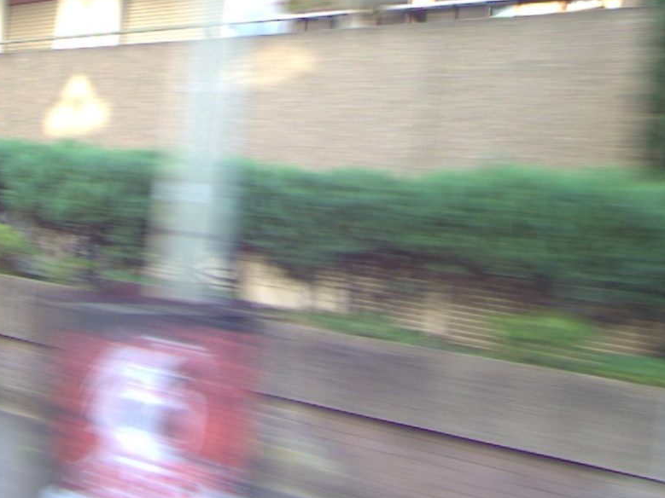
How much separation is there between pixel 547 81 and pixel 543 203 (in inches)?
77.7

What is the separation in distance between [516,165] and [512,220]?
3.81 feet

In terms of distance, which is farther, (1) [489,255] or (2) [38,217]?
(2) [38,217]

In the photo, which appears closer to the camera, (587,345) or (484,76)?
(587,345)

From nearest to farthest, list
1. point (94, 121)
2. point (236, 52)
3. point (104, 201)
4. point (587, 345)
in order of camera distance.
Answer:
1. point (236, 52)
2. point (587, 345)
3. point (104, 201)
4. point (94, 121)

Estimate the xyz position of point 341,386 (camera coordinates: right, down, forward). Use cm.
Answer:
(3, 72, 463)

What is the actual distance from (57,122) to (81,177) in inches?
146

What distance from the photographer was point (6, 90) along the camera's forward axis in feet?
31.5

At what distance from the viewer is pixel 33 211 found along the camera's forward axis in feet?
18.9

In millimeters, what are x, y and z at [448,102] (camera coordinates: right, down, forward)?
(835, -1048, 6457)

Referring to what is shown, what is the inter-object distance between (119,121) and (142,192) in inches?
129

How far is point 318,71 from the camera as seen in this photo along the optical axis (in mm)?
7106

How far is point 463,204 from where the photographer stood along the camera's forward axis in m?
4.51

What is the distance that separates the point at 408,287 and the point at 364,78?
2.62m

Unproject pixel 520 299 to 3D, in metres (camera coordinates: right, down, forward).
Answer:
(0.95, 0.25, 4.52)

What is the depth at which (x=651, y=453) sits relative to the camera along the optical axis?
4.02 m

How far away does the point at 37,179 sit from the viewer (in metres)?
5.85

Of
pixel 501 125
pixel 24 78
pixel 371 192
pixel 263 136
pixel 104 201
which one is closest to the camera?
pixel 371 192

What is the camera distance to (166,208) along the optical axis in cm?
531

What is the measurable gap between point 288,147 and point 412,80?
124 cm

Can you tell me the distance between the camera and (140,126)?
8285 millimetres

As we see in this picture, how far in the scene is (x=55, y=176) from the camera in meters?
5.92

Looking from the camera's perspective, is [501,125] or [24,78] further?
[24,78]
